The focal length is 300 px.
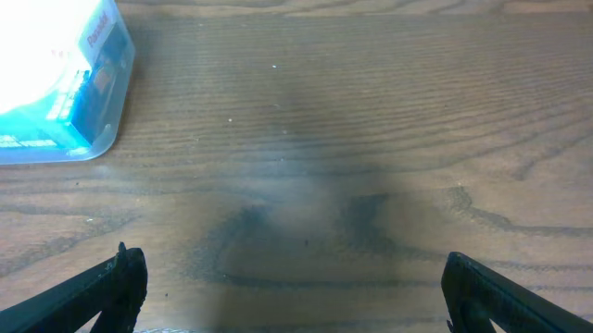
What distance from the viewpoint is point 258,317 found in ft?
0.533

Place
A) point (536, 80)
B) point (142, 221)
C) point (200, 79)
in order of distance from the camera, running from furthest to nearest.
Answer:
point (536, 80) > point (200, 79) > point (142, 221)

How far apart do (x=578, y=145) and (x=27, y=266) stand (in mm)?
381

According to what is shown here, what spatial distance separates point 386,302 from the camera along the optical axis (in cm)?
17.0

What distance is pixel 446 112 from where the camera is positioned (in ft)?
0.775

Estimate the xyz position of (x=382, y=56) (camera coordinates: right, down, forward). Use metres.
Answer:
(0.077, -0.094, 0.260)

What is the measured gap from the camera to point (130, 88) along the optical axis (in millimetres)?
226

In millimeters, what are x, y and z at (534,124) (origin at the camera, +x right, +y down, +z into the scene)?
(191, -33, 237)

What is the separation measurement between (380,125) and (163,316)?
0.187 m

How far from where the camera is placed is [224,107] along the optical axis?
224 millimetres

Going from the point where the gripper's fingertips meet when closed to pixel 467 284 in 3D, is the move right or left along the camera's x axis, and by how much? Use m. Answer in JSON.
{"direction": "right", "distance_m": 0.048}

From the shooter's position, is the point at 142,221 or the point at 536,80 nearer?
the point at 142,221

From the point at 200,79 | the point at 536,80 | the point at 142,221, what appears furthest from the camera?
the point at 536,80

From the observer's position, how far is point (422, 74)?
9.96 inches

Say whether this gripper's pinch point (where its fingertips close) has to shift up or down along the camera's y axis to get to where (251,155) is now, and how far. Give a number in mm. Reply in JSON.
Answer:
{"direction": "up", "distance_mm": 41}

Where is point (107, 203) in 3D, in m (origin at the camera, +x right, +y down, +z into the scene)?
(-0.115, 0.024, 0.185)

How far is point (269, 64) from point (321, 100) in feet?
0.178

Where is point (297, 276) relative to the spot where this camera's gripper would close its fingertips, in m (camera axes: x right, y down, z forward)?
(0.003, 0.029, 0.079)

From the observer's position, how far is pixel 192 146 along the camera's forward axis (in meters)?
0.207

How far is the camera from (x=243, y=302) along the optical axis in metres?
0.166

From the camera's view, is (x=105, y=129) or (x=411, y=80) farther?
(x=411, y=80)

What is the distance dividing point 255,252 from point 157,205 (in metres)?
0.068

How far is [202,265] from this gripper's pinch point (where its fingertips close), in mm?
97

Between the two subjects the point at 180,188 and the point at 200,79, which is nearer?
the point at 180,188

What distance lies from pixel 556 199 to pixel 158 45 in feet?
1.056

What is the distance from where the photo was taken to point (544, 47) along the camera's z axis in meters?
0.280

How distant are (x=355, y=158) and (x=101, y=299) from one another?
0.169m
